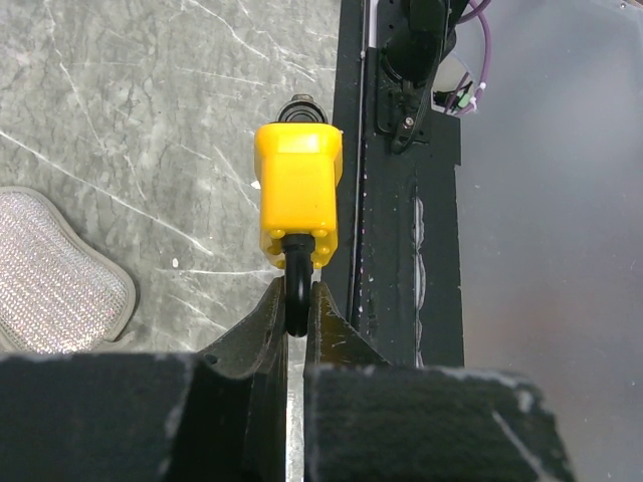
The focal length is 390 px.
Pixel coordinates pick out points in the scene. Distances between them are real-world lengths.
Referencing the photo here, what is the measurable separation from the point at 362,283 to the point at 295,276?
0.279m

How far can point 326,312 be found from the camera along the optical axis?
0.108 meters

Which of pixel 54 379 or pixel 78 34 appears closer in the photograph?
pixel 54 379

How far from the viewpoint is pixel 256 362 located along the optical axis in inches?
2.96

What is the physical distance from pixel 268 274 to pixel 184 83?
0.685 feet

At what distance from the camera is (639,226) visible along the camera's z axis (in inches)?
21.25

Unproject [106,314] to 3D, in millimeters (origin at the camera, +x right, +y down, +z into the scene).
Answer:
(-166, 55, 304)

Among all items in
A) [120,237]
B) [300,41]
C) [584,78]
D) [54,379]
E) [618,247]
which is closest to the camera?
[54,379]

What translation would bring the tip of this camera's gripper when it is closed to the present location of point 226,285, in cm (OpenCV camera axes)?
(-7.8, 2.0, 20.2)

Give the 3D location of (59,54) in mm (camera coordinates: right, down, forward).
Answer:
(-241, -175, 359)

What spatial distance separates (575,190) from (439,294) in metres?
0.269

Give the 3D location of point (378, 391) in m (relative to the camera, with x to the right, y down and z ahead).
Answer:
(0.005, 0.012, 0.032)

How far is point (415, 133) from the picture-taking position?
0.441m

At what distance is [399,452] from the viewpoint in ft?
0.097

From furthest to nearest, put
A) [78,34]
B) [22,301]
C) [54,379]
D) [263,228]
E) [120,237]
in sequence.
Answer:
[78,34]
[120,237]
[22,301]
[263,228]
[54,379]

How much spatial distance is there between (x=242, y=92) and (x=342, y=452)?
0.423 metres

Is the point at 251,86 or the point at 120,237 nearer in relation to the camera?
the point at 120,237

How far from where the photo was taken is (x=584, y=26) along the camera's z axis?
0.625 metres

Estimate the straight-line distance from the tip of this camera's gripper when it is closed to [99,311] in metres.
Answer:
0.228

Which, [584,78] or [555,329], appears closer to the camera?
[555,329]

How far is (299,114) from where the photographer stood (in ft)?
0.459

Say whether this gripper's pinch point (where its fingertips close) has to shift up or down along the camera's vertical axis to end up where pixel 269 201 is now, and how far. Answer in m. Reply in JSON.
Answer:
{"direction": "up", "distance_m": 0.030}

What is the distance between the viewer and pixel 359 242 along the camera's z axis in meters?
0.404

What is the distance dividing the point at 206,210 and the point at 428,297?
237 mm

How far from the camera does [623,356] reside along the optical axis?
46.9 cm

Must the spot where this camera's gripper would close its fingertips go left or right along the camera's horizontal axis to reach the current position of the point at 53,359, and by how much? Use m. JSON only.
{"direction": "left", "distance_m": 0.018}

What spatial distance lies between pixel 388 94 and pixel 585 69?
369 millimetres
